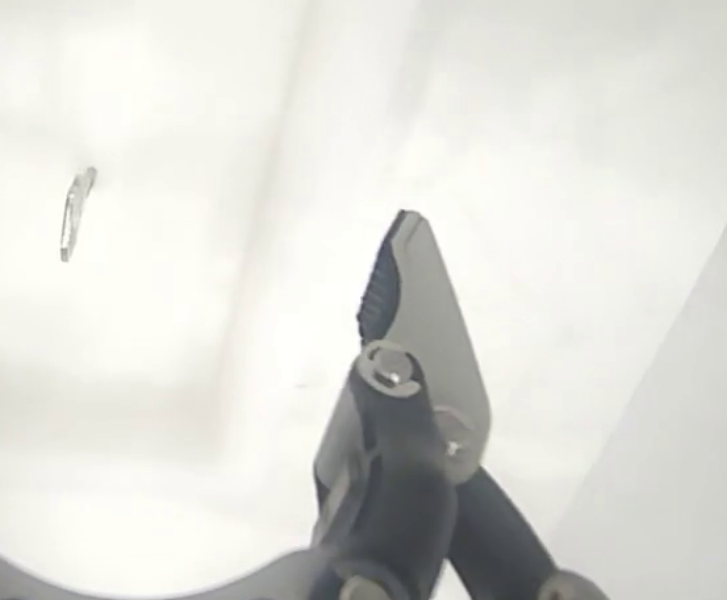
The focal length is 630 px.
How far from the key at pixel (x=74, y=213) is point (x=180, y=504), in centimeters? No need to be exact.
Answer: Roughly 16 cm
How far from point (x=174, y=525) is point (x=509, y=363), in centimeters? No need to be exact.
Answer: Roughly 17 cm
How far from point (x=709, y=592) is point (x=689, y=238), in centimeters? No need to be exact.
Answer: Roughly 225 cm
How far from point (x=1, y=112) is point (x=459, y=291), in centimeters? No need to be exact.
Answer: Roughly 19 cm
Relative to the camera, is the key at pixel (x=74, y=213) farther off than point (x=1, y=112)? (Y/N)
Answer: Y
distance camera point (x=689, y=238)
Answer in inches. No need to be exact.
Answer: Roughly 12 in
